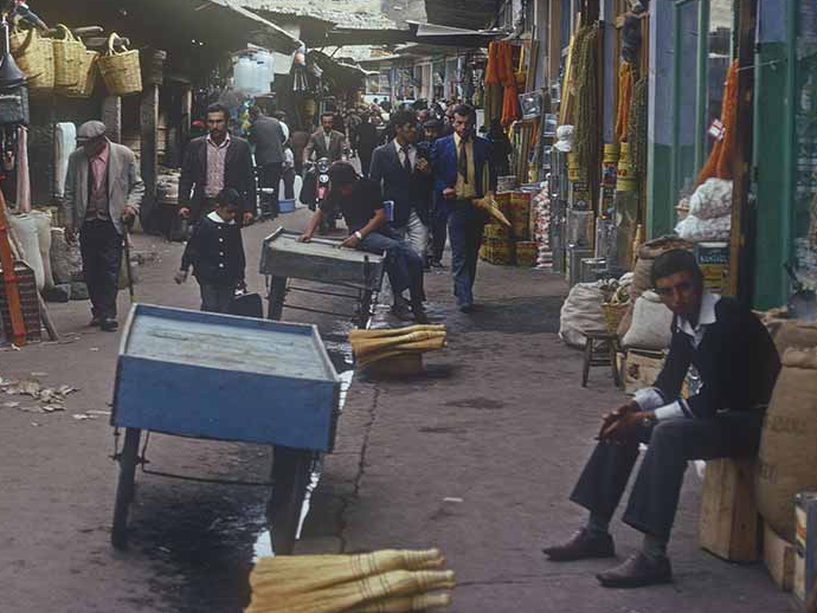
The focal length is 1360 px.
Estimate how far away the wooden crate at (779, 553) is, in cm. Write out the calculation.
Endpoints: (763, 523), (790, 591)
Physical size ≈ 28.6 cm
Size in the image = sqrt((790 - 763)^2 + (591 - 523)^2) = 73 px
Depth = focal length * physical size / size in the image = 1360 * 28.6 / 73 = 532.8 cm
